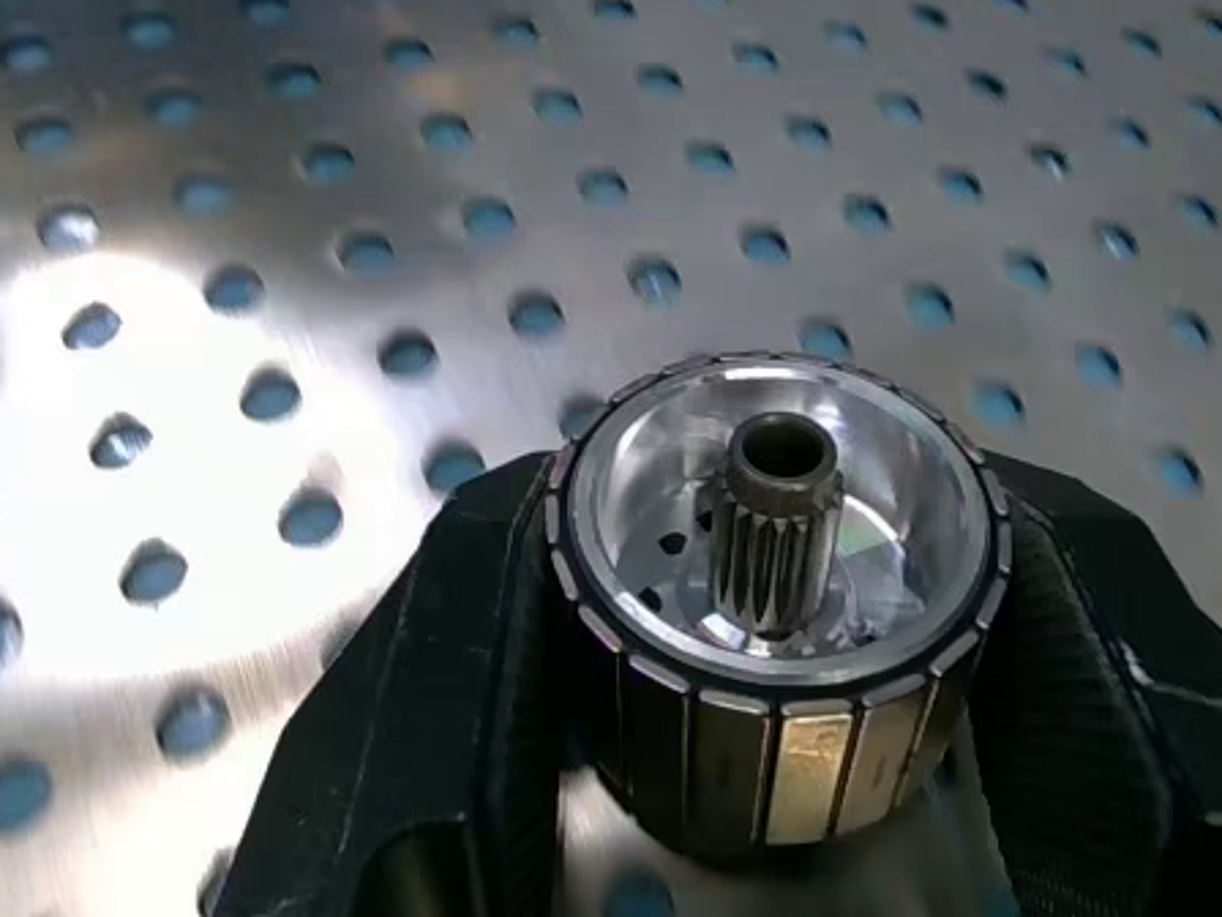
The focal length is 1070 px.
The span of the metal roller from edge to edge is 3.2 centimeters.
